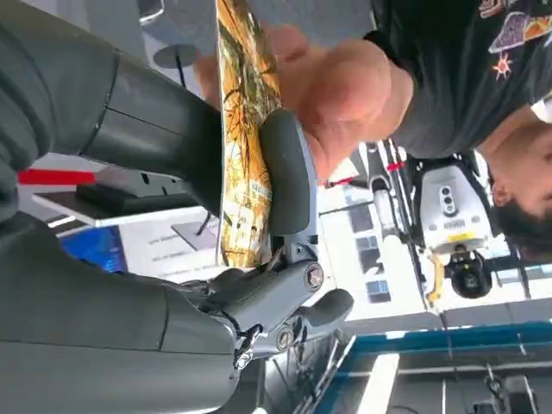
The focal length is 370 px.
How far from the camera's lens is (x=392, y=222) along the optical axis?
1739 mm

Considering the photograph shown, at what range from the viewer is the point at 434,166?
1702mm

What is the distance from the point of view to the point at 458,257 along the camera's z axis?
171.6 centimetres

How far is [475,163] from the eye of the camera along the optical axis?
162.7 centimetres

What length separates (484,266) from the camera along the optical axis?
171.1cm

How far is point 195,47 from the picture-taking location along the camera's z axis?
2295mm
